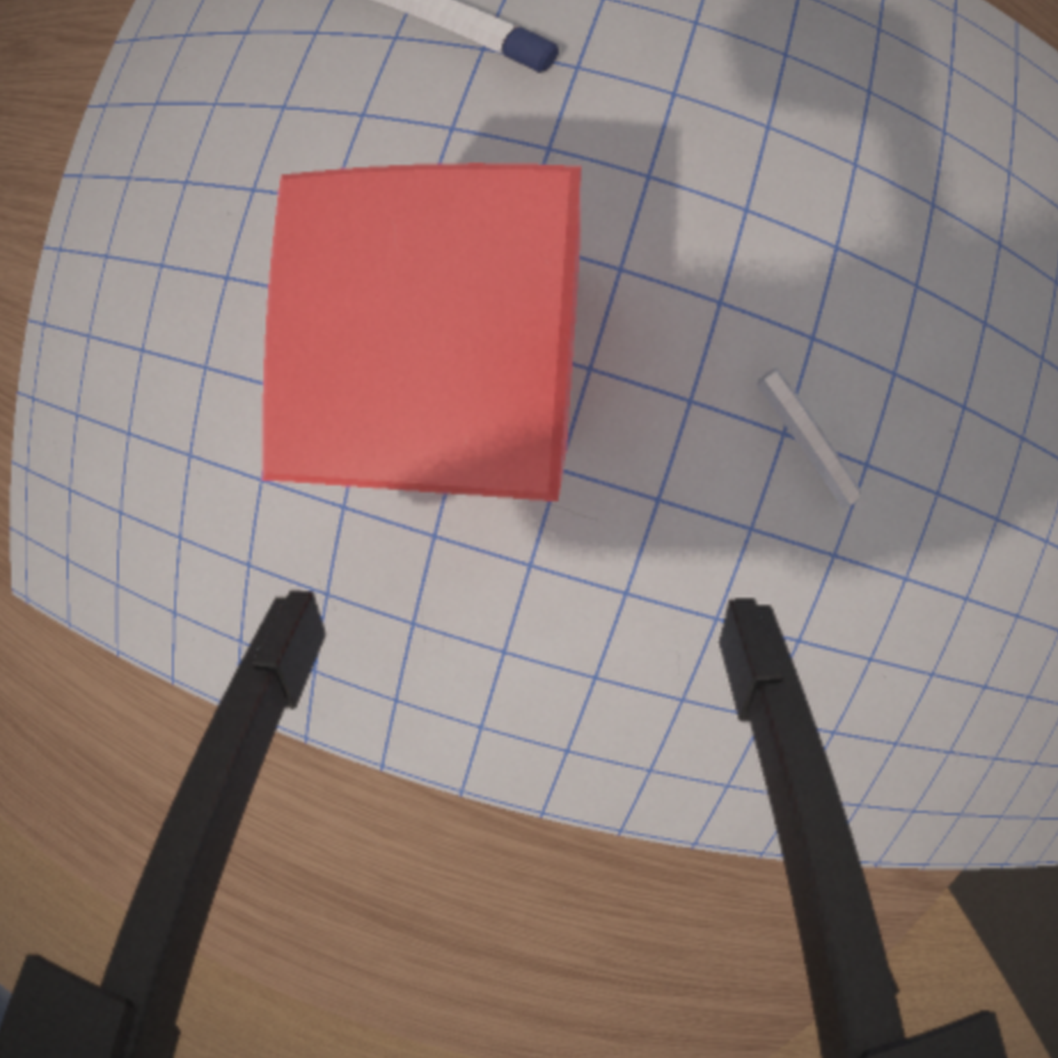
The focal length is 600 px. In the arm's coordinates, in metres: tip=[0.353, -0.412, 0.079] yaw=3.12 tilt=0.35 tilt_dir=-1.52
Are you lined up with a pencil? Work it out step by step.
Pencil: pixel (411, 1)
Going straight down, the gripper lands at: (533, 558)
Offset right in the picture ≈ -0.034 m
Offset up in the picture ≈ 0.151 m
Picture right, in the arm's axes = (cos(yaw), sin(yaw)) = (cos(3.12), sin(3.12)) = (-1.000, 0.022)
Picture up, in the arm's axes = (-sin(yaw), cos(yaw)) = (-0.022, -1.000)
Move = offset right × picture right + offset up × picture up = -0.034 × (-1.000, 0.022) + 0.151 × (-0.022, -1.000) = (0.031, -0.152) m
Target = tip + move = (0.353, -0.412) + (0.031, -0.152) = (0.384, -0.564) m
Length of the move = √(0.031² + (-0.152)²) = 0.155 m
Lined up (within 0.02 m)? 0.155 ≥ 0.02, so no
